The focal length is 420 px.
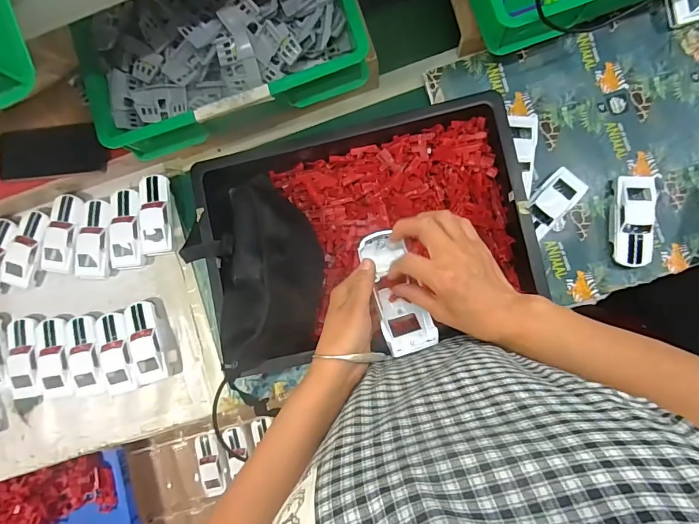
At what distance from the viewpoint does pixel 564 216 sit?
636mm

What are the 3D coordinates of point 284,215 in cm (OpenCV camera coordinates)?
(-9.6, -6.9, 61.9)

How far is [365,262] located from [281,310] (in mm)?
193

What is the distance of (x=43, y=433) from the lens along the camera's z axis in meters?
0.73

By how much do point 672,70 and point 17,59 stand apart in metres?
0.82

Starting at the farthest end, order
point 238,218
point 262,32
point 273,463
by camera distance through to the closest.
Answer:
point 238,218 → point 262,32 → point 273,463

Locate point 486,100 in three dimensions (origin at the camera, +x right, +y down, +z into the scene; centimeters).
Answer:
(18.5, -21.8, 56.3)

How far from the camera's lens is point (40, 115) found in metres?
0.62

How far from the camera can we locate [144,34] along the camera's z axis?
1.729 ft

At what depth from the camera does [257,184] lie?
622mm

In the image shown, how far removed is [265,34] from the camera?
50.8cm

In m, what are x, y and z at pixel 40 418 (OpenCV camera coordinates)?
(-0.536, 0.272, 0.724)

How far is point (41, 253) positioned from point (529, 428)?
792 mm

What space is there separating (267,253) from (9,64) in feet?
1.04

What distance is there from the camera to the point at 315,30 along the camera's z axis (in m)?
0.53

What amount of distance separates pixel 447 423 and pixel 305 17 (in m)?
0.50

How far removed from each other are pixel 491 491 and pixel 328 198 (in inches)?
19.90

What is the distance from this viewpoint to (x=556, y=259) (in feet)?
2.08

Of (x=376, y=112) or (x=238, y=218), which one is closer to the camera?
(x=238, y=218)

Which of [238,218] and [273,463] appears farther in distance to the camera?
[238,218]

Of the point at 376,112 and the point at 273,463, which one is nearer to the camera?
the point at 273,463

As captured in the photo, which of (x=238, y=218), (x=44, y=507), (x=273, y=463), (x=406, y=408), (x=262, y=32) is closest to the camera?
(x=406, y=408)

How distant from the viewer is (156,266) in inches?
27.98
